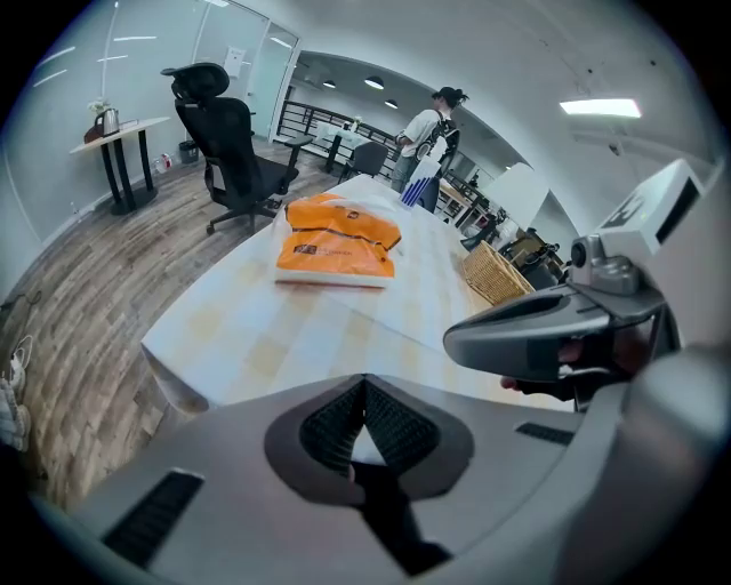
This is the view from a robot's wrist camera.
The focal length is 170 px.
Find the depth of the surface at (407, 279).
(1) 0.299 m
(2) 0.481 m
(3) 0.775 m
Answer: 1
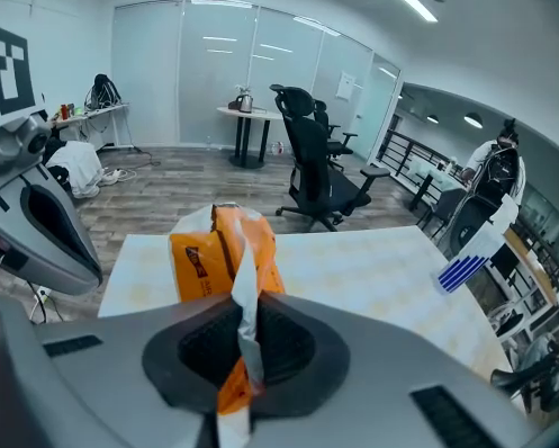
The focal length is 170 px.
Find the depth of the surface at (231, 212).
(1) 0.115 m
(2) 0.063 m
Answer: 1
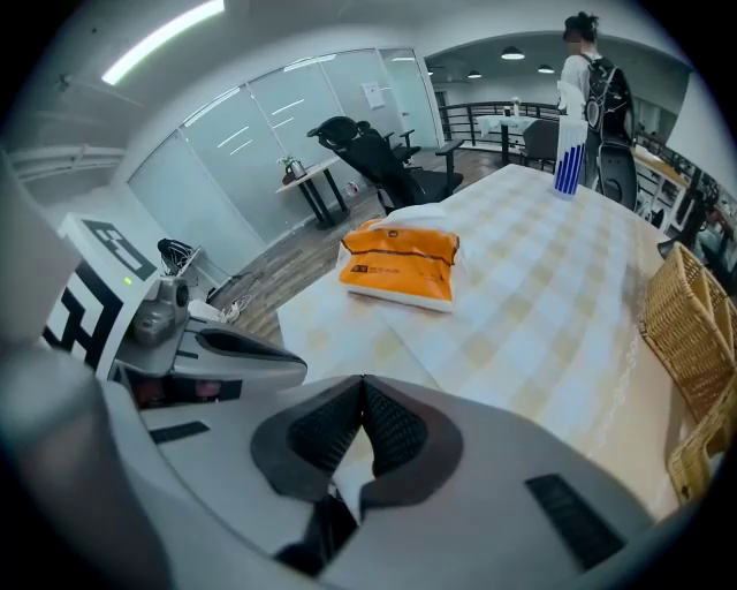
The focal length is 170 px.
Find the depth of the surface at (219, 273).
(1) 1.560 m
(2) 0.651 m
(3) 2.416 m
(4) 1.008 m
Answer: 3
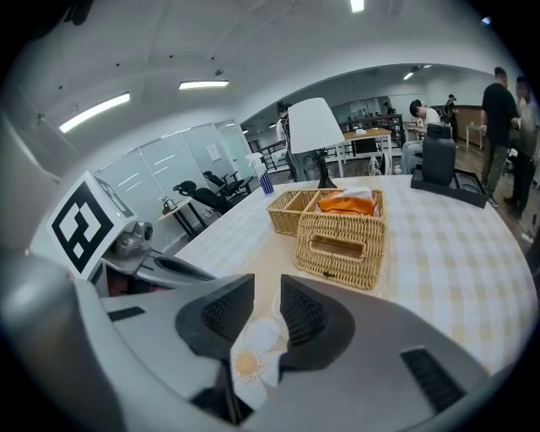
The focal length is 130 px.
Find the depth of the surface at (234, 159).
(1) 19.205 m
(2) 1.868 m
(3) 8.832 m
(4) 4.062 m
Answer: 4
